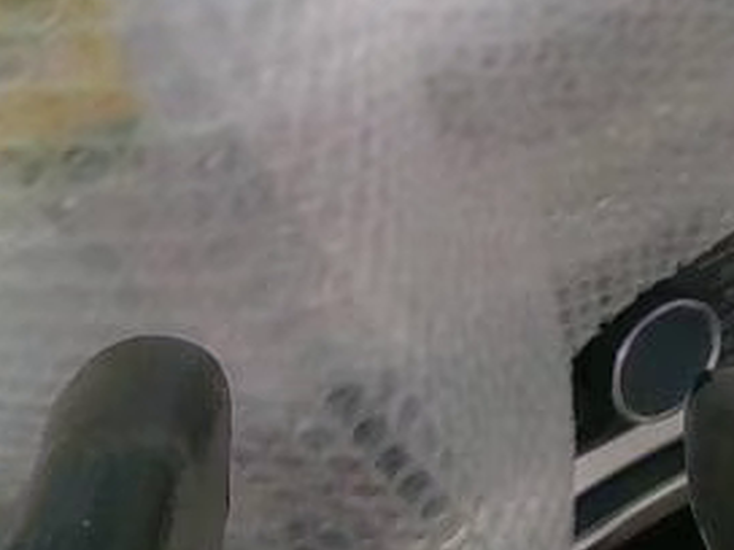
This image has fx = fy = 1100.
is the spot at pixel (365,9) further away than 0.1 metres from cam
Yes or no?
Yes

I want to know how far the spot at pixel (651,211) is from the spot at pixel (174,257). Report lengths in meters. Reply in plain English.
Best guess: 0.175 metres.

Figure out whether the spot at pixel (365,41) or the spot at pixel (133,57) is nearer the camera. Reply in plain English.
The spot at pixel (133,57), by the look of it.

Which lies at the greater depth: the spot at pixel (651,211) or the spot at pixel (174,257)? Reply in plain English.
It would be the spot at pixel (651,211).

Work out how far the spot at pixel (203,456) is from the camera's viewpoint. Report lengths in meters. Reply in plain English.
About 0.083 metres.

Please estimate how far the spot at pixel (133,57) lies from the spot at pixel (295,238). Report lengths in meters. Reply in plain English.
Close to 0.041 metres.

